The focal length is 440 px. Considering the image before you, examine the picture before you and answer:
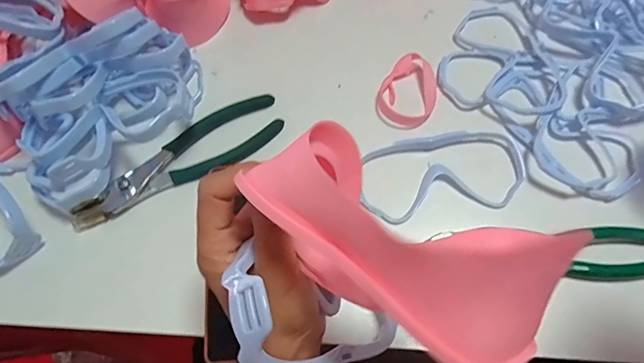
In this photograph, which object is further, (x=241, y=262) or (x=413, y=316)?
(x=241, y=262)

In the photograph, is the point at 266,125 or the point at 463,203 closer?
the point at 463,203

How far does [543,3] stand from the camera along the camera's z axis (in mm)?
453

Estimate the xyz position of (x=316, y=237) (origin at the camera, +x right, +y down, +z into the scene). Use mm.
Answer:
(-2, 23, 182)

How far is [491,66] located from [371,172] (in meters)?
0.171

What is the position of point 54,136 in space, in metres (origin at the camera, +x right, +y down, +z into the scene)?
(-0.238, -0.040, 0.388)

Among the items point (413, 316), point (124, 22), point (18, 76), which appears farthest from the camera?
point (124, 22)

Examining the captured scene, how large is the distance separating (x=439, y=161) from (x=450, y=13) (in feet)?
0.614

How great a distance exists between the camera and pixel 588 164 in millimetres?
382

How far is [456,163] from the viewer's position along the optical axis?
0.390 m

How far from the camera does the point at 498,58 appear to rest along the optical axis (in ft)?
1.425

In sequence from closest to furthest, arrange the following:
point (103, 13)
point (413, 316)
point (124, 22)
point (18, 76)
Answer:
point (413, 316) < point (18, 76) < point (124, 22) < point (103, 13)

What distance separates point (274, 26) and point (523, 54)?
26.0 centimetres

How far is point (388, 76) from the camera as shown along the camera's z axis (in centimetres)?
42.7

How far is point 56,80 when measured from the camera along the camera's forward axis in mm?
395

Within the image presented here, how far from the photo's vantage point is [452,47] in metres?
0.449

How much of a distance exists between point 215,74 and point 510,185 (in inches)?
12.09

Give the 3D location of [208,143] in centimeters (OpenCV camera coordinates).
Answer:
(-10.7, -3.6, 41.2)

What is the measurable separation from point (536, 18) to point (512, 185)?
7.87 inches

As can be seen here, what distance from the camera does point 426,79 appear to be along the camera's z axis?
430mm

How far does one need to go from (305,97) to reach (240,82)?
7.0 centimetres

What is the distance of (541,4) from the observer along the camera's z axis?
45.4cm
